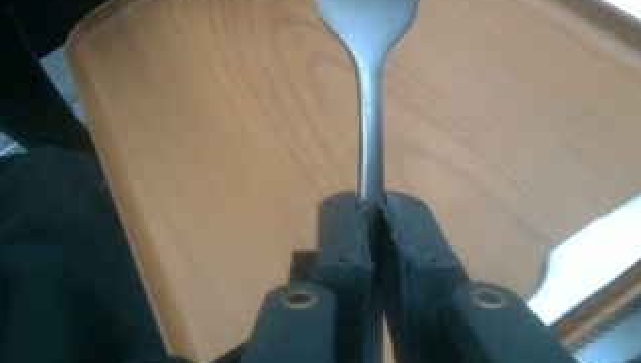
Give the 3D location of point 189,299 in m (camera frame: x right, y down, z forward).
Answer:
(-0.065, 0.058, 0.218)

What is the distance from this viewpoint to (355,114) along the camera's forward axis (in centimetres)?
24.2

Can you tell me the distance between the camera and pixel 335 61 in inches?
10.44

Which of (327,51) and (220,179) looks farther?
(327,51)

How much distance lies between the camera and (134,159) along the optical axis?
27.6 cm

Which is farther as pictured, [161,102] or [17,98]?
[17,98]

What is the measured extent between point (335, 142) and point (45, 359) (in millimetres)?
194

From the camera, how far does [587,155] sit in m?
0.193

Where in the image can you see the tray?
(236, 126)

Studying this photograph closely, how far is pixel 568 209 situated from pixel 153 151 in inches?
9.03

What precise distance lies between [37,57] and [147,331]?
347mm

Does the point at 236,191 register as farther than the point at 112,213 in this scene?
No

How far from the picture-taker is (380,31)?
0.096 m

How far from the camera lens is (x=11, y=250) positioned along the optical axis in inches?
10.94

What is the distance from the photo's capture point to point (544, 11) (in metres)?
0.239

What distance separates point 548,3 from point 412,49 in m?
0.076

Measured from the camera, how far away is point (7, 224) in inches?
11.37

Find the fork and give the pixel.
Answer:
(370,126)

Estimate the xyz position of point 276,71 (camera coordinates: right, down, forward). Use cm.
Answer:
(-2.7, -6.7, 27.5)
